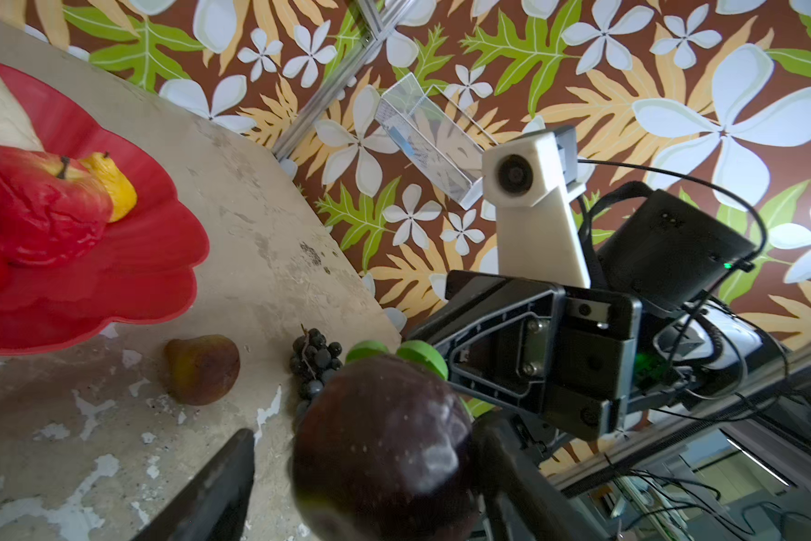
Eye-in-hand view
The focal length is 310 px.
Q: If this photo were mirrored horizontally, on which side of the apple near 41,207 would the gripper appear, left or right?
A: Left
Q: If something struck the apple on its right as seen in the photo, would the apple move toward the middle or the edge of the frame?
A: The edge
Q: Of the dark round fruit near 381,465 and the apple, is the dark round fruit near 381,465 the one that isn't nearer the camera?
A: No
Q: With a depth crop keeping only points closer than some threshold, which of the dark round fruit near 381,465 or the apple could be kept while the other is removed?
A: The dark round fruit
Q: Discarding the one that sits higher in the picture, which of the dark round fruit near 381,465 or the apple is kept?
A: The dark round fruit
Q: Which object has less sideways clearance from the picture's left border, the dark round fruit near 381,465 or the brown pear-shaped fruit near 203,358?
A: The brown pear-shaped fruit
